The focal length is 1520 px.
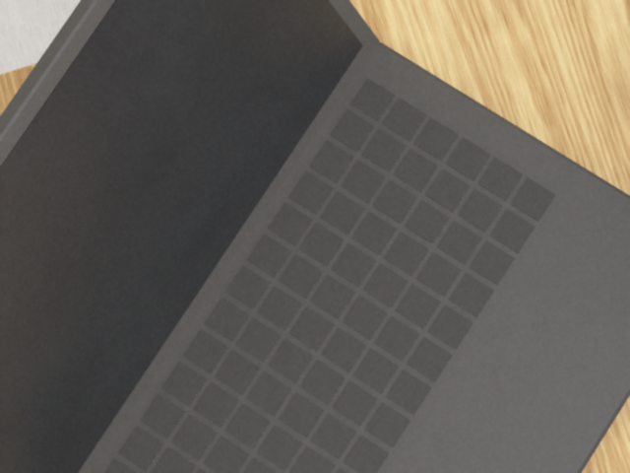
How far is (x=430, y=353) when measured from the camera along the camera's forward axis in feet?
2.440

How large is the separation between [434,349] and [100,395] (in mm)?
164

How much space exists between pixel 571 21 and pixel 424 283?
158mm

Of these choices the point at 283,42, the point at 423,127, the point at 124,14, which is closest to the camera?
the point at 124,14

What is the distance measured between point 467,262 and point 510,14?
13.4 centimetres

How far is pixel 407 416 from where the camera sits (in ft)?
2.430

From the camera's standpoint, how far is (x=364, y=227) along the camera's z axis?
75.6 centimetres

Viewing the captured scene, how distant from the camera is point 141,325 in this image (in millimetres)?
723

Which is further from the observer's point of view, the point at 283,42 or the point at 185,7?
the point at 283,42

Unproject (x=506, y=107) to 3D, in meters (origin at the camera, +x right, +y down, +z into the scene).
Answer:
(0.098, -0.066, 0.775)

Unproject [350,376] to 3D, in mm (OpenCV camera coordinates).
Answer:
(18, 69, 745)

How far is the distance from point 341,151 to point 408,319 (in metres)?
0.091

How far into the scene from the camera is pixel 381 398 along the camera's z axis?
0.743m

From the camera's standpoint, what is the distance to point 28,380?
67.7 cm

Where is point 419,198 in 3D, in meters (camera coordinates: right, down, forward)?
(0.052, -0.019, 0.758)

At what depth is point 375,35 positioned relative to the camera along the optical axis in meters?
0.768

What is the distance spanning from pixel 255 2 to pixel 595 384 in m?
0.247

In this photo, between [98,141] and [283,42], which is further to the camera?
[283,42]

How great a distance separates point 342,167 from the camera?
761 mm

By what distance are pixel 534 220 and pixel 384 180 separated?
7.7 centimetres

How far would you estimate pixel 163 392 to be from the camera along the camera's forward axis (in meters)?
0.749

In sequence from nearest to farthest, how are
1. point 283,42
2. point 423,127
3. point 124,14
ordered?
point 124,14, point 283,42, point 423,127
